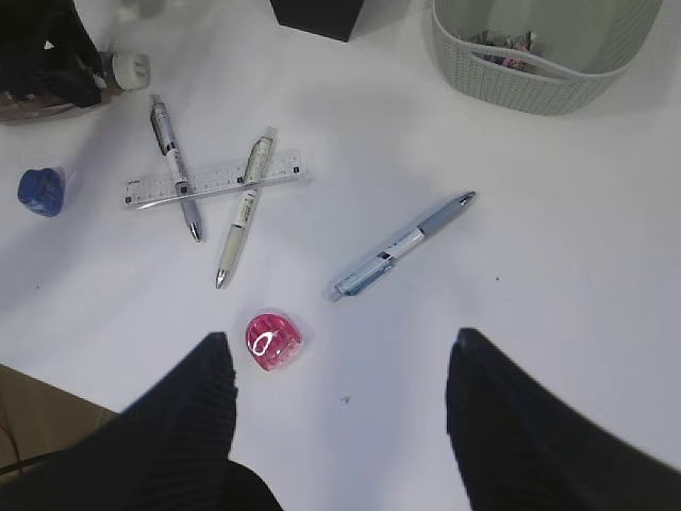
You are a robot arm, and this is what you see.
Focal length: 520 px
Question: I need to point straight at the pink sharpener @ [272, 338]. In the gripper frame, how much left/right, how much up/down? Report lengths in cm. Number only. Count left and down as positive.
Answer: +4.6, +16.8

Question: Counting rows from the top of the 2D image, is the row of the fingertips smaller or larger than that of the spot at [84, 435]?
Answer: smaller

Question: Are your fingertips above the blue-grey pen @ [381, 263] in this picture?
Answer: no

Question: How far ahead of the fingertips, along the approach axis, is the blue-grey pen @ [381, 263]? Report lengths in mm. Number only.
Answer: 272

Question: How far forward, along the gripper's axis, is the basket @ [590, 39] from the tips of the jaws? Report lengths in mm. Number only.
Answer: 374

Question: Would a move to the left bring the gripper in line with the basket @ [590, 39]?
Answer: no

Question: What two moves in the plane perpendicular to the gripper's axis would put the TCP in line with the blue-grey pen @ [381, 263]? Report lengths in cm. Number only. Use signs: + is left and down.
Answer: -4.0, +12.1

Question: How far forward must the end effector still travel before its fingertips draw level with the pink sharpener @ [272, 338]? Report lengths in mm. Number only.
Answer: 240

